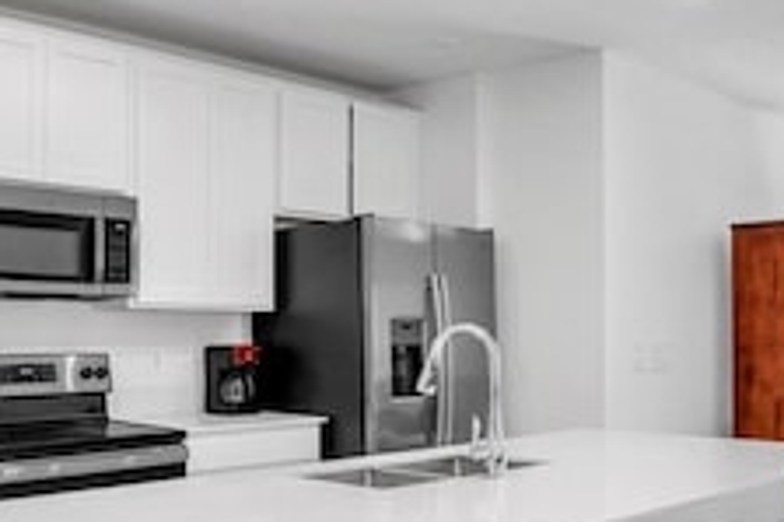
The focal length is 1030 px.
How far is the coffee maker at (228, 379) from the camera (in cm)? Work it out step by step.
Edges: (231, 342), (231, 415)
Physical size: about 34.3 cm
Size in the image = 415 - 342 = 73 px
Depth = focal length * physical size / size in the image = 1030 * 34.3 / 73 = 484.0 cm
